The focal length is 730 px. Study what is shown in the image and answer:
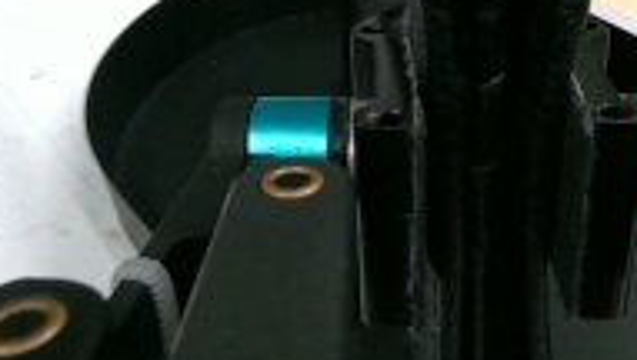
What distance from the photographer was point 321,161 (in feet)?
0.26

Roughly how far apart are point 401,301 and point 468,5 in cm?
3.7

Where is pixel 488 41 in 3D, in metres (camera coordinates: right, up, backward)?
(0.020, 0.016, -0.082)

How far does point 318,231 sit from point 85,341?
0.070 feet

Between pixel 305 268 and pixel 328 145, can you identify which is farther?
pixel 328 145

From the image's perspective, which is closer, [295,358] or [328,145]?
[295,358]

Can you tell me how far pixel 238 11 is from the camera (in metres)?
0.28

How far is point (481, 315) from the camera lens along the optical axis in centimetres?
9.3

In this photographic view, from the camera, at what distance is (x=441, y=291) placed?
92 millimetres

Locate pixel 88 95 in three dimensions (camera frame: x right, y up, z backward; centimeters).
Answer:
(-6.6, 2.5, -22.2)

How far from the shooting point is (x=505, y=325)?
0.09m

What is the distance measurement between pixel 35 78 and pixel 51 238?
8.6 centimetres

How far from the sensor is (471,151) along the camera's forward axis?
0.09m

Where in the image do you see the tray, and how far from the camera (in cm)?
(195, 71), 27.3 cm

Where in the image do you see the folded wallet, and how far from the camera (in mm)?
[485, 128], 85 mm

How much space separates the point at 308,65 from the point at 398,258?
0.19 m

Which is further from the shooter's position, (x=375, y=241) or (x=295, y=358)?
(x=375, y=241)

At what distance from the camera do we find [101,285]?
0.21 m

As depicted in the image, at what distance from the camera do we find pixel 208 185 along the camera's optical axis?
0.290ft
